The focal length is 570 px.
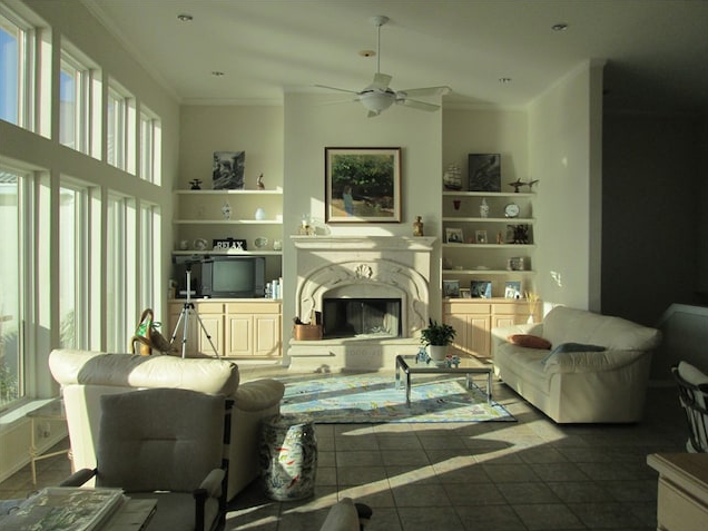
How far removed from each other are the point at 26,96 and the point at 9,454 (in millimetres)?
2709

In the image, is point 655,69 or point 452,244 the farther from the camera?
point 452,244

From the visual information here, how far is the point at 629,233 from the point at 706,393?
691 centimetres

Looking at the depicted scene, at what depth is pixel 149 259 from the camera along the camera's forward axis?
302 inches

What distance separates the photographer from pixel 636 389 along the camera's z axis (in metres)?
5.22

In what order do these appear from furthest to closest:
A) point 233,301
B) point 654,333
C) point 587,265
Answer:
1. point 233,301
2. point 587,265
3. point 654,333

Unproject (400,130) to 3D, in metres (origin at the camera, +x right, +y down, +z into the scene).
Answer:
(0.66, -1.91, 8.15)

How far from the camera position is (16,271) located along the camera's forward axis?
448cm

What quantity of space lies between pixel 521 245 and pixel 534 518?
5.63 metres

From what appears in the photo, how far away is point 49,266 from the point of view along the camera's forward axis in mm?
4719

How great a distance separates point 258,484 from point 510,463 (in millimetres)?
1838

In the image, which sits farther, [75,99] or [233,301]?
[233,301]

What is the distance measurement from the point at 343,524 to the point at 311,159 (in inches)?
282

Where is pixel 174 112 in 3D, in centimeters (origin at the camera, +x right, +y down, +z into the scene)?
(-261, -222, 835)

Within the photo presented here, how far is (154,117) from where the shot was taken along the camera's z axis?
7.61 meters

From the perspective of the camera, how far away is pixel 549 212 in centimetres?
798

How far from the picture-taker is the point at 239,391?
3728 millimetres

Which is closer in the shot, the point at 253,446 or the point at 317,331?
the point at 253,446

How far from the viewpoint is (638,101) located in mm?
8229

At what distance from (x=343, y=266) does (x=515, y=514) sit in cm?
495

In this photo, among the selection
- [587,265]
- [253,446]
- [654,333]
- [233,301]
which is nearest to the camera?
[253,446]

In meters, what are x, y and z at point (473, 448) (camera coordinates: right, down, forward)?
(0.95, 1.46, 4.58)

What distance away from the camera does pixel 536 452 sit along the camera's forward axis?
14.8 feet
